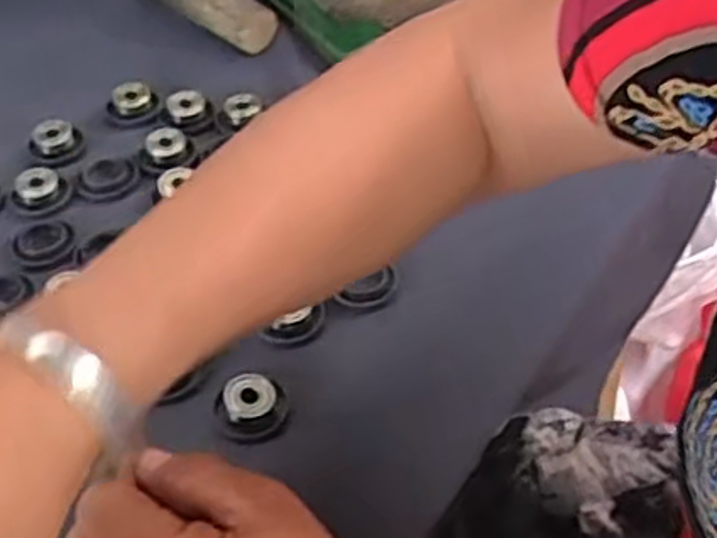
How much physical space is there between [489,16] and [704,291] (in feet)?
1.885

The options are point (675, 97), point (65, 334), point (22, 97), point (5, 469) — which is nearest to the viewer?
point (5, 469)

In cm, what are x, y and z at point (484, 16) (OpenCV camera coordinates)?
(4.6, -9.2, 36.2)

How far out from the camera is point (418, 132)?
351 millimetres

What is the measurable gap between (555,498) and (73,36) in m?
0.422

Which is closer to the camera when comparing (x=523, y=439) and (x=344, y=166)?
(x=344, y=166)

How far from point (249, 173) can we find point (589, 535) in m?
0.267

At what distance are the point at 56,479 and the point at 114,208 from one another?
0.302 metres

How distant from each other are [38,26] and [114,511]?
0.438 meters

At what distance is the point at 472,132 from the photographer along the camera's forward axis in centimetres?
36.5

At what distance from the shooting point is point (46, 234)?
0.524 m

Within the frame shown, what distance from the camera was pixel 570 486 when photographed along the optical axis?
0.483 m

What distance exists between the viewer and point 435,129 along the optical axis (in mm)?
355

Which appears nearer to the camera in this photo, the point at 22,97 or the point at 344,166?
the point at 344,166

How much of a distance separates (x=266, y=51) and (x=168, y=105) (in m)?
0.087

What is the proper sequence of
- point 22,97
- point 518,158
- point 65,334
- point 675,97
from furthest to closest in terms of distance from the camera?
1. point 22,97
2. point 518,158
3. point 675,97
4. point 65,334

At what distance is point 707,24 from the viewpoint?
288 mm

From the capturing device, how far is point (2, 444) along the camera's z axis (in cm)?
24.7

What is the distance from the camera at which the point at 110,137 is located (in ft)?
1.915

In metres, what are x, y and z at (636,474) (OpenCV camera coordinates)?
(0.137, 0.101, 0.489)

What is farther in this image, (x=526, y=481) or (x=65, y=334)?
(x=526, y=481)

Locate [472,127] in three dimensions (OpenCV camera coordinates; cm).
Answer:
(4.2, -5.2, 36.4)

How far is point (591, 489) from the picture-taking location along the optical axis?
48.2 cm
